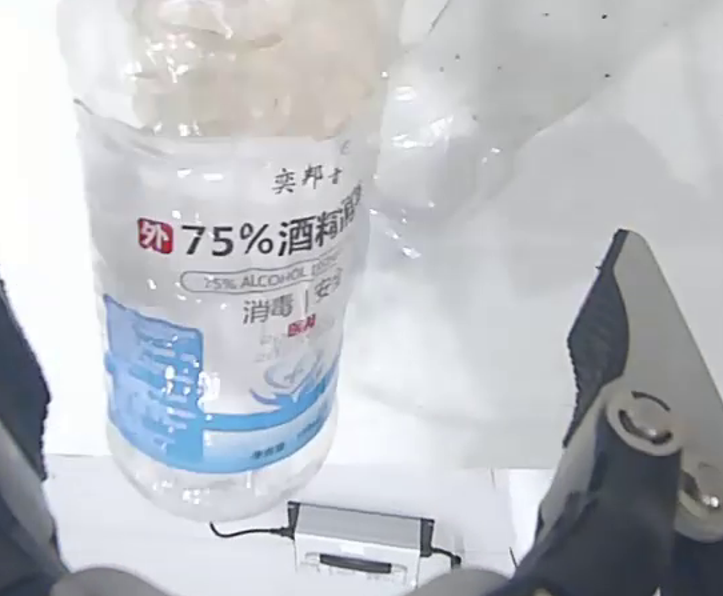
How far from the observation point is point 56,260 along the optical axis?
206mm

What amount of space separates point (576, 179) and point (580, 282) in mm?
35

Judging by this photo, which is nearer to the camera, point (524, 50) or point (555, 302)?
point (524, 50)

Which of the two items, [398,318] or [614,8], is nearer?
[614,8]

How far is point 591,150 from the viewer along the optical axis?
0.167 meters

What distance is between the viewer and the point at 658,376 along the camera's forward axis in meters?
0.098

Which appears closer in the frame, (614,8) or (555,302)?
(614,8)

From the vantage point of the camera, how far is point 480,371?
220mm

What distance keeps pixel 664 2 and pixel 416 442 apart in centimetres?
16.6

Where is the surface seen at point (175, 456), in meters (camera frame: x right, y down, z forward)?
(-0.040, 0.034, 0.140)

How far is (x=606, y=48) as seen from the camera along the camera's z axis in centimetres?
15.0

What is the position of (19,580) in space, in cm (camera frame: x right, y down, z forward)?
(-3.7, 3.1, 6.9)

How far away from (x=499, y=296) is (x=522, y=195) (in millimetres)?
36

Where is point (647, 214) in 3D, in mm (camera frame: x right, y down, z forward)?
(77, -23, 178)

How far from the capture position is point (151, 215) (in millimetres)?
105

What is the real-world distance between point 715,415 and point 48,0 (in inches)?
6.67

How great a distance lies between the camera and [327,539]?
4.085ft

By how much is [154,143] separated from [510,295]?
0.131 meters

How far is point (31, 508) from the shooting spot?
0.280ft

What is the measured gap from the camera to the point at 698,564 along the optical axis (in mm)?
86

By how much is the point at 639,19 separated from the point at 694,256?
0.072m
